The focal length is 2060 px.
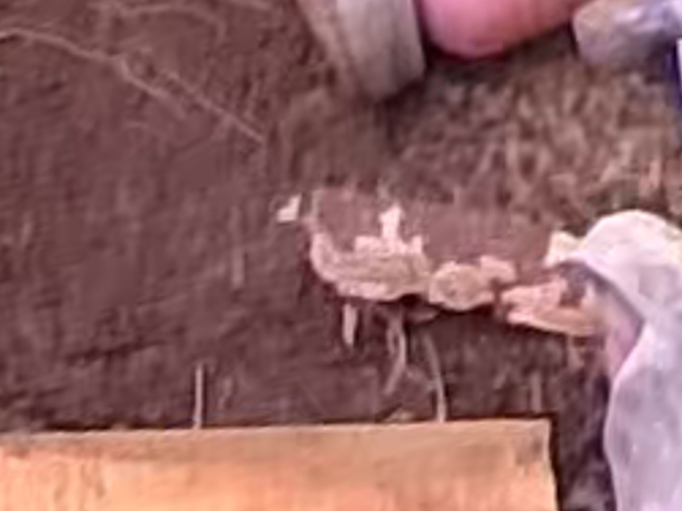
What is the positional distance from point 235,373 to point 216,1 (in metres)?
0.21

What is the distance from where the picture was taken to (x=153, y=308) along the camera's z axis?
2.593ft

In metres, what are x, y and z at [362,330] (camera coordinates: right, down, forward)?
(0.008, 0.027, 0.734)

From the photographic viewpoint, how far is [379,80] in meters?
0.74

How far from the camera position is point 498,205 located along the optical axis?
2.481ft

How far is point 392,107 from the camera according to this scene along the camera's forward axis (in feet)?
2.53

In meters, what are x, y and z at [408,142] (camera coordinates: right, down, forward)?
(0.025, -0.042, 0.772)

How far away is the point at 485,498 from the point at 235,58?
25.0cm

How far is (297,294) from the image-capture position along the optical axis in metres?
0.76

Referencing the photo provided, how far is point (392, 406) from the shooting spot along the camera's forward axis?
28.74 inches

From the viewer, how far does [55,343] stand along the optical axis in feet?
2.59

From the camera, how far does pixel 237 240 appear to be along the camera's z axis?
78.1 centimetres

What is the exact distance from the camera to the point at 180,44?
0.89 meters

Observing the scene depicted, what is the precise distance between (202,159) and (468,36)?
0.494 feet

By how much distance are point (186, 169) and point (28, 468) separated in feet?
0.63

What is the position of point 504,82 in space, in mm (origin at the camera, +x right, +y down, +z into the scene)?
(61, -64, 767)
